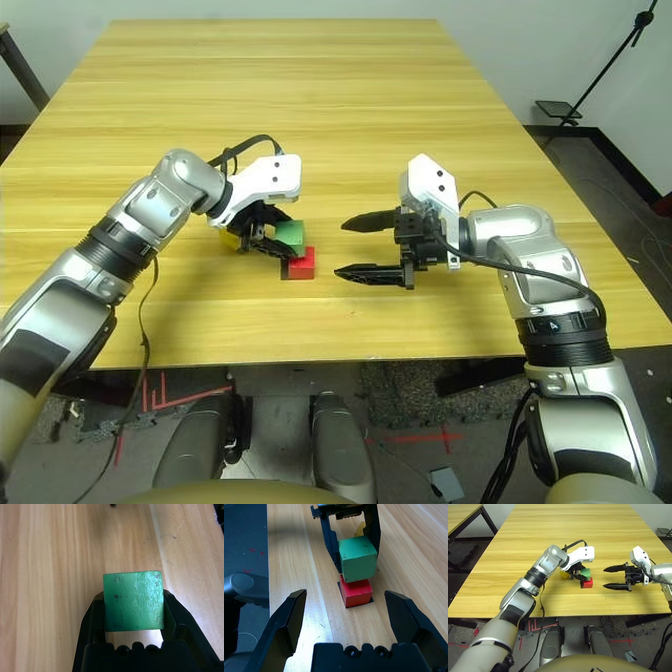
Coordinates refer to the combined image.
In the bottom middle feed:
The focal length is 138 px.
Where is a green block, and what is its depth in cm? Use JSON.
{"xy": [358, 558], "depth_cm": 15.4}
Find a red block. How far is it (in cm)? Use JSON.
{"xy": [356, 591], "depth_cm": 19.5}
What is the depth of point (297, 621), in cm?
10.0
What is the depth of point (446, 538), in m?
0.294
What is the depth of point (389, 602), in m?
0.121
